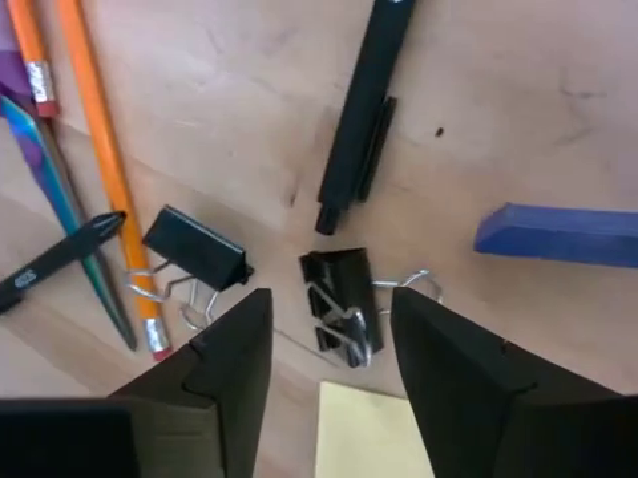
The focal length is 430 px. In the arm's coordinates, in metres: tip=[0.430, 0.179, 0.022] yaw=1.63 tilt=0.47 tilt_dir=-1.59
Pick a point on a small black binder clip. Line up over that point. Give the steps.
Small black binder clip: at (339, 306)
Where the gripper would land: (365, 285)
Gap right in the image ≈ -0.006 m
Gap up in the image ≈ -0.006 m
Image right, in the arm's axes = (cos(yaw), sin(yaw)) = (cos(1.63), sin(1.63)) = (-0.059, 0.998)
Image up, in the arm's axes = (-sin(yaw), cos(yaw)) = (-0.998, -0.059)
Move = gap right × image right + gap up × image up = -0.006 × (-0.059, 0.998) + (-0.006) × (-0.998, -0.059) = (0.006, -0.006) m
New position = tip + move = (0.430, 0.179) + (0.006, -0.006) = (0.436, 0.173) m
Distance to move = √(0.006² + (-0.006)²) = 0.008 m
Lined up before moving (within 0.02 m)? 0.008 < 0.02, so yes
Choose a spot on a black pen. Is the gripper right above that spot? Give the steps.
Black pen: at (362, 108)
Where the gripper would land: (365, 285)
Gap right in the image ≈ -0.004 m
Gap up in the image ≈ 0.049 m
Image right, in the arm's axes = (cos(yaw), sin(yaw)) = (cos(1.63), sin(1.63)) = (-0.059, 0.998)
Image up, in the arm's axes = (-sin(yaw), cos(yaw)) = (-0.998, -0.059)
Move = gap right × image right + gap up × image up = -0.004 × (-0.059, 0.998) + 0.049 × (-0.998, -0.059) = (-0.049, -0.007) m
New position = tip + move = (0.430, 0.179) + (-0.049, -0.007) = (0.381, 0.172) m
Distance to move = √((-0.049)² + (-0.007)²) = 0.049 m
Lined up (within 0.02 m)? 0.049 ≥ 0.02, so no
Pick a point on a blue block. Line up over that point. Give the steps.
Blue block: at (602, 239)
Where the gripper would land: (365, 285)
Gap right in the image ≈ 0.053 m
Gap up in the image ≈ 0.025 m
Image right, in the arm's axes = (cos(yaw), sin(yaw)) = (cos(1.63), sin(1.63)) = (-0.059, 0.998)
Image up, in the arm's axes = (-sin(yaw), cos(yaw)) = (-0.998, -0.059)
Move = gap right × image right + gap up × image up = 0.053 × (-0.059, 0.998) + 0.025 × (-0.998, -0.059) = (-0.028, 0.051) m
New position = tip + move = (0.430, 0.179) + (-0.028, 0.051) = (0.402, 0.230) m
Distance to move = √((-0.028)² + 0.051²) = 0.058 m
Lined up before moving (within 0.02 m)? 0.058 ≥ 0.02, so no
